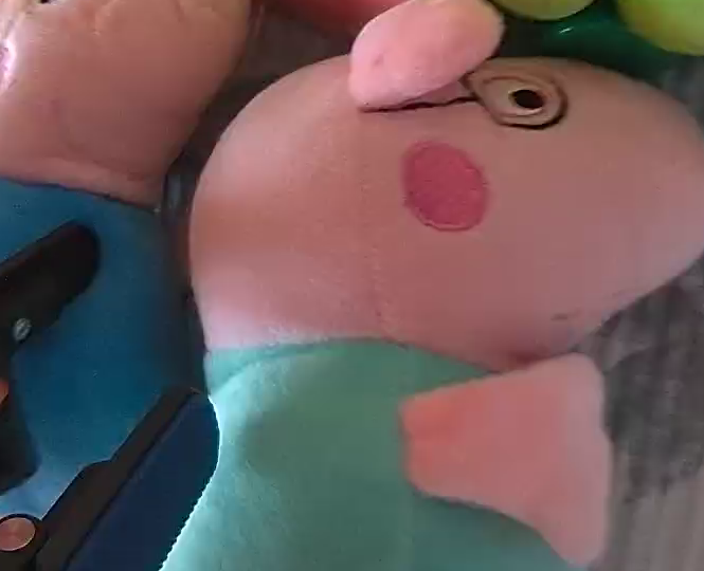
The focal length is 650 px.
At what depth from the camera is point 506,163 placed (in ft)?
0.391

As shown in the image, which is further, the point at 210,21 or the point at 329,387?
the point at 210,21

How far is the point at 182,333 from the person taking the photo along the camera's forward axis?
17.0 centimetres

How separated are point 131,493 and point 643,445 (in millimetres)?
136

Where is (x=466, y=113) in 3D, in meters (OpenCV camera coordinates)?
(0.022, -0.033, 0.122)

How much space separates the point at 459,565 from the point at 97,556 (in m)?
0.059

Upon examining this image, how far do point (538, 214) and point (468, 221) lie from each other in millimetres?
14

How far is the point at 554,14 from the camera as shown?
0.400ft

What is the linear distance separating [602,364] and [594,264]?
2.30 inches

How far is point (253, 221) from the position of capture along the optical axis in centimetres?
13.0

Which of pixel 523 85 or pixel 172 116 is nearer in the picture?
pixel 523 85

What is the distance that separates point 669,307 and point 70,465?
0.529 ft

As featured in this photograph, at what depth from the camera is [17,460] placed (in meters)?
0.110

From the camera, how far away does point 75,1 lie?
14.4 centimetres

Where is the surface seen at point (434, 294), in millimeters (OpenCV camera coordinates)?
(15, 2, 120)

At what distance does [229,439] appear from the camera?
0.121 meters

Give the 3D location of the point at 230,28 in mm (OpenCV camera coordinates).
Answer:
(-33, -65, 157)

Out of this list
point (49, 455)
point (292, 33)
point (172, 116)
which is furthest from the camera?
point (292, 33)

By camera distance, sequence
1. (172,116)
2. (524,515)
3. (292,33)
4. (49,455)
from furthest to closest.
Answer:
(292,33) > (172,116) > (49,455) > (524,515)

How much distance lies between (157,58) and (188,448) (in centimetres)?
9.5

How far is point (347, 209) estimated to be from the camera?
0.400ft

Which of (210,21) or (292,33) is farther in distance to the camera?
(292,33)

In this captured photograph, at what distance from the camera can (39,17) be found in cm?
14.6
